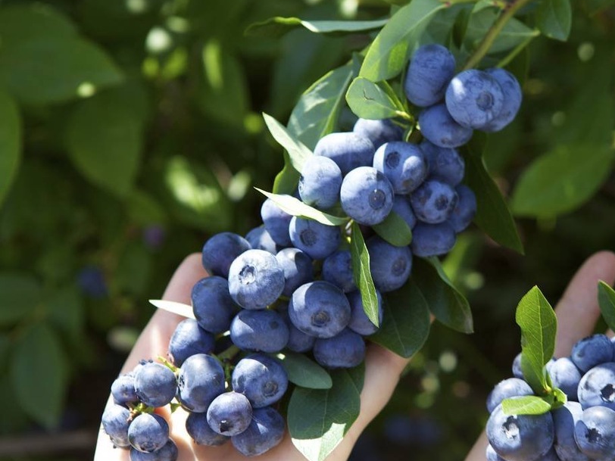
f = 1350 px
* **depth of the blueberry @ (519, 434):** 33cm
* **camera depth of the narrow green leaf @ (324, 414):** 34cm
